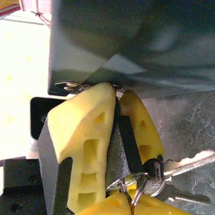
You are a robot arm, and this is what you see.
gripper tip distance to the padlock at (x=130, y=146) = 3 cm
